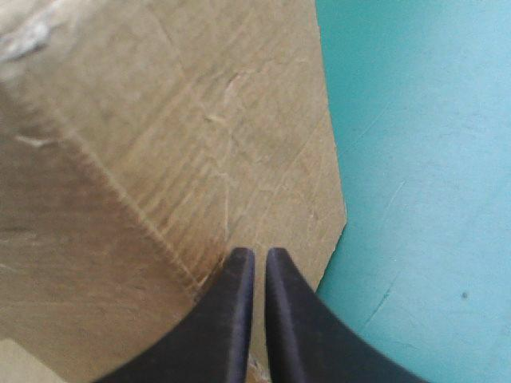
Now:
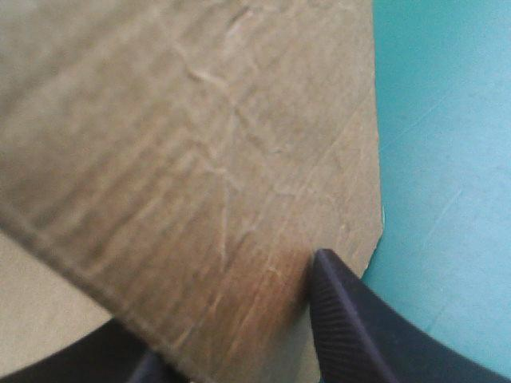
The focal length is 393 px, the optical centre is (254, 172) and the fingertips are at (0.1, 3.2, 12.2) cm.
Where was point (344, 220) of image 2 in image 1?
[312, 211]
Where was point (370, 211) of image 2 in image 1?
[333, 204]
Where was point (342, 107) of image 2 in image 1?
[305, 127]
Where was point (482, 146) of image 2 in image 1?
[416, 147]
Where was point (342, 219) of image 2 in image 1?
[311, 210]
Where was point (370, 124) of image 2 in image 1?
[327, 137]
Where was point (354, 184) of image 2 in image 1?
[318, 183]
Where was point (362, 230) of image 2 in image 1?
[327, 219]
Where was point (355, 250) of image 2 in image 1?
[323, 235]
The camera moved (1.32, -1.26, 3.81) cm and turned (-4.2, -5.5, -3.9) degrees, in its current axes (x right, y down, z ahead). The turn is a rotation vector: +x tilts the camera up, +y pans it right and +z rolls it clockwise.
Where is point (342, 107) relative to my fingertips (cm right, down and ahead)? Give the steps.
Same point in image 1: (305, 127)
Lens distortion: small
With the camera's turn undone = (305, 127) rotated by (4.2, 5.5, 3.9) degrees = (349, 101)
Disparity in x = 349 - 342 = 7 px, too small to triangulate
Depth by eye: about 11.8 cm
Right of the camera = (x - centre x) * depth / focal length = (342 - 254) * 11.8 / 393 = 2.6 cm
Down from the camera = (y - centre y) * depth / focal length = (107 - 172) * 11.8 / 393 = -2.0 cm
Offset = (right, down, depth) - fingertips = (2.6, -2.0, 11.8) - (0.1, 3.2, 12.2) = (2.5, -5.2, -0.4) cm
Between the fingers? no
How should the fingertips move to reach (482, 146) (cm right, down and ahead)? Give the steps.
Same point in image 1: (416, 147)
Lens distortion: small
With the camera's turn undone = (416, 147) rotated by (4.2, 5.5, 3.9) degrees = (466, 129)
Disparity in y = 129 - 146 = -17 px
Pixels from centre = 129 - 172 = -43 px
Depth = (focal length * move down - pixels from centre * move ahead) / disparity = (393 * (-1.26) - (-43) * 3.81) / (-17) = (-495.18 - (-163.83)) / (-17) = -331.35 / (-17) = 19.5 cm
Right of the camera = (x - centre x) * depth / focal length = (482 - 254) * 19.5 / 393 = 11.3 cm
Down from the camera = (y - centre y) * depth / focal length = (146 - 172) * 19.5 / 393 = -1.3 cm
Offset = (right, down, depth) - fingertips = (11.3, -1.3, 19.5) - (0.1, 3.2, 12.2) = (11.2, -4.5, 7.3) cm
Between the fingers? no
